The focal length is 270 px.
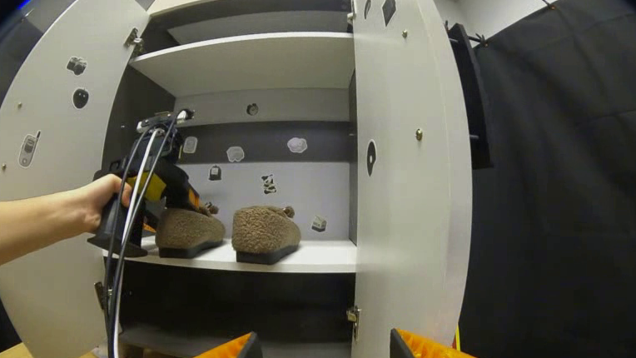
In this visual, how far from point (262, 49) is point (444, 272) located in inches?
21.44

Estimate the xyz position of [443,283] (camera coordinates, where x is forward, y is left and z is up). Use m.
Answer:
(0.119, -0.066, -0.060)

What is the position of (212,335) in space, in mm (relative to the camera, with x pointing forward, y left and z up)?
(406, 210, -337)

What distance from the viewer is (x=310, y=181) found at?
67.9 cm

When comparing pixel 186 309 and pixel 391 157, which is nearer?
pixel 391 157

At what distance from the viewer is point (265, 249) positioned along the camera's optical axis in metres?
0.350

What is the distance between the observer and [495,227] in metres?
0.775

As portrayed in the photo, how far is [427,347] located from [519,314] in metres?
0.909

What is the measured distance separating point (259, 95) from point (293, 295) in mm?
615

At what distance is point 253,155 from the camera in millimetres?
682

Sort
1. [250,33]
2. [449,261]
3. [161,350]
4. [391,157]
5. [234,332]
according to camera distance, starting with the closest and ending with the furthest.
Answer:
[449,261], [391,157], [161,350], [234,332], [250,33]

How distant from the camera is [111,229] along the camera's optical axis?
237mm

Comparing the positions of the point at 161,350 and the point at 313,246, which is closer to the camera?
the point at 161,350

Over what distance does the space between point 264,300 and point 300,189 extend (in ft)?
1.117

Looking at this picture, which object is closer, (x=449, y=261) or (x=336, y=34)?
(x=449, y=261)

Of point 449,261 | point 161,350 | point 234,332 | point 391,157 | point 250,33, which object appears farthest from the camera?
point 250,33

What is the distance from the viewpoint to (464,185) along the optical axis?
0.125 m

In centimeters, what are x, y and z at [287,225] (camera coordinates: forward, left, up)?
(42.5, 5.0, -8.5)

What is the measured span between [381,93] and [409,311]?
0.228 m

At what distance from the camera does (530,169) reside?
69.8 cm

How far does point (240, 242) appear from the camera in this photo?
0.350m

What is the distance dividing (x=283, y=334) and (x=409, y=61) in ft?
1.758

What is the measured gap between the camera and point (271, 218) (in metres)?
0.372
